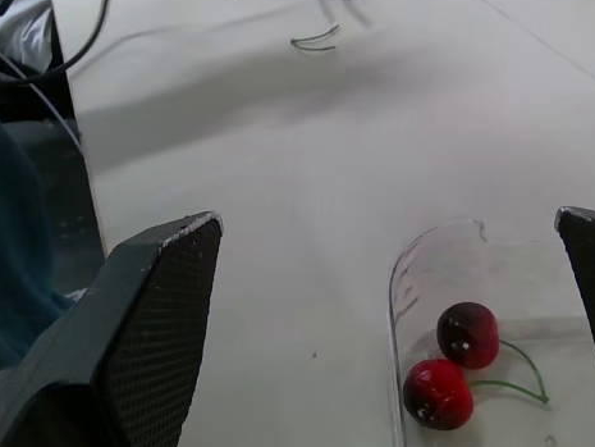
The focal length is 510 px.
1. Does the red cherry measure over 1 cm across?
Yep
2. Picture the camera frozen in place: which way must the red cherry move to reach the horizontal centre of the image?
Left
